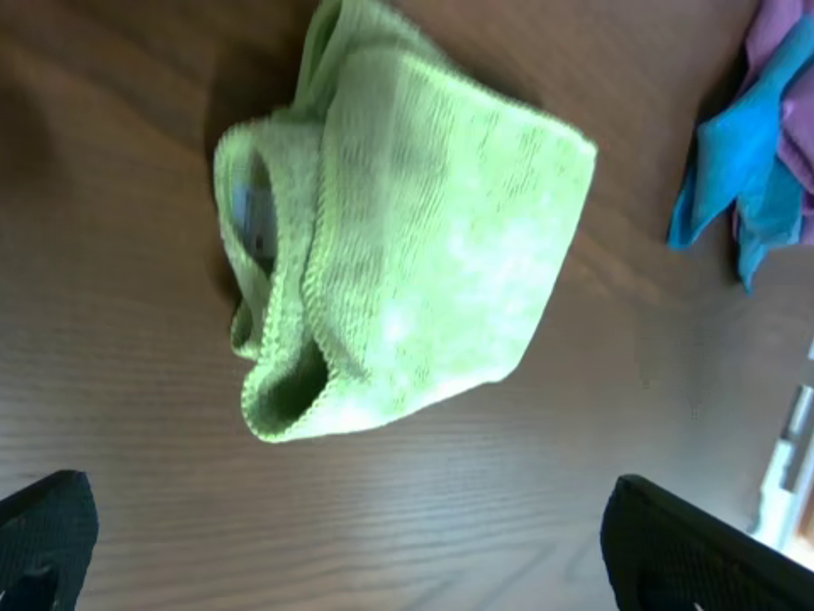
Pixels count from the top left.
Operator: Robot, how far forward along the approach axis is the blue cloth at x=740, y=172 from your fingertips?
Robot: 28.7 cm
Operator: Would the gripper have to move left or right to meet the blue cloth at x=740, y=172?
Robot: right
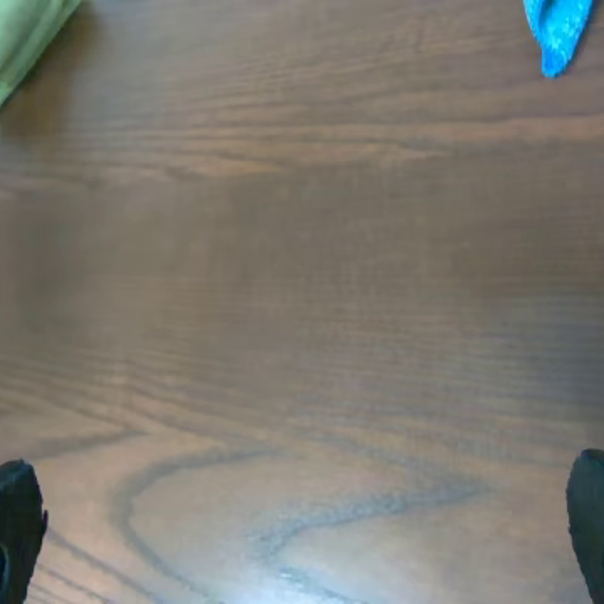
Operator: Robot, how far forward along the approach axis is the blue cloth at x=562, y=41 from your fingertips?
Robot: 25.6 cm
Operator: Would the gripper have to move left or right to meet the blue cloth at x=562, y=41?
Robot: right
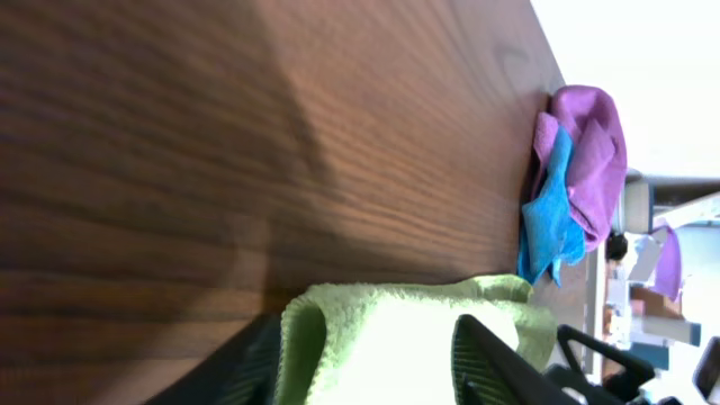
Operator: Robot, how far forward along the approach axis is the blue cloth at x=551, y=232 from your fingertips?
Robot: 23.4 cm
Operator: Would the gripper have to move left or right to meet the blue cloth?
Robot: right
